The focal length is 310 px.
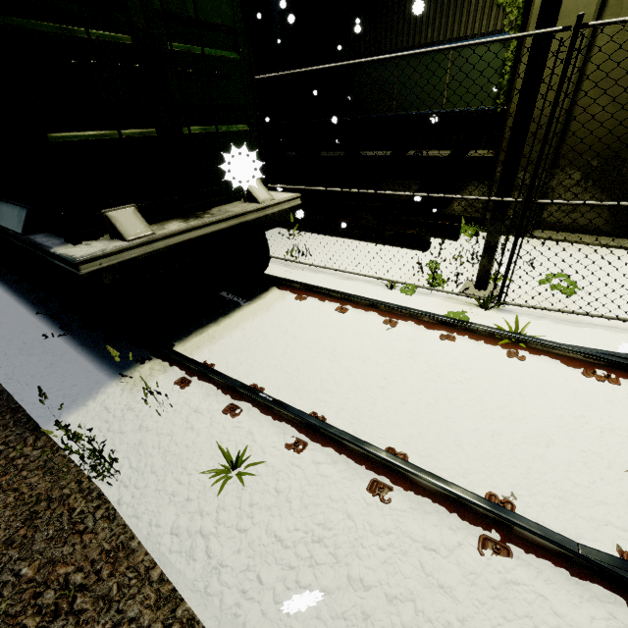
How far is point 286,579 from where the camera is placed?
6.15 feet

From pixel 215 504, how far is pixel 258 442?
52 cm

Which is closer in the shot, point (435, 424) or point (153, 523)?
point (153, 523)

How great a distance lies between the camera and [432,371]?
3262 mm

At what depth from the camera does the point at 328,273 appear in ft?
18.7

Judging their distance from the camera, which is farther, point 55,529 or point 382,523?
point 55,529

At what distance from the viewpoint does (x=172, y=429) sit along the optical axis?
2.78 m

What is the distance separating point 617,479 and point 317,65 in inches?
493

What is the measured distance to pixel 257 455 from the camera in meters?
2.49

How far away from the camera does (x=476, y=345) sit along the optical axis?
3551 millimetres

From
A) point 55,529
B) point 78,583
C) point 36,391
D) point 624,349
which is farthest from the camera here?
point 36,391

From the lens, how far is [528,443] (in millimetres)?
2486

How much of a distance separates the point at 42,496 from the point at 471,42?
5862 mm

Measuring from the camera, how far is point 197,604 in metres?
1.88

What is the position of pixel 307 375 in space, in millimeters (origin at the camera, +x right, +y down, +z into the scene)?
(-67, 640, 3275)

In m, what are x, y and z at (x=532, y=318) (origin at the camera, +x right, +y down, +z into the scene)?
(2.86, 0.06, 4.12)

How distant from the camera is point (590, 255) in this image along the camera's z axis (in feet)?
19.9

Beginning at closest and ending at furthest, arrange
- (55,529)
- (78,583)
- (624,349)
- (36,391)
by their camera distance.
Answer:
(78,583) < (55,529) < (624,349) < (36,391)

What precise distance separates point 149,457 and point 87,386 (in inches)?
53.5

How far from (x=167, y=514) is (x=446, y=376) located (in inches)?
106

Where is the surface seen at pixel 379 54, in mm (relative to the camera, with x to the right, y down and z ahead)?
(1900, -7555, 9141)

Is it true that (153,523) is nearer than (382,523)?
No

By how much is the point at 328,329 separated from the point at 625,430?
112 inches
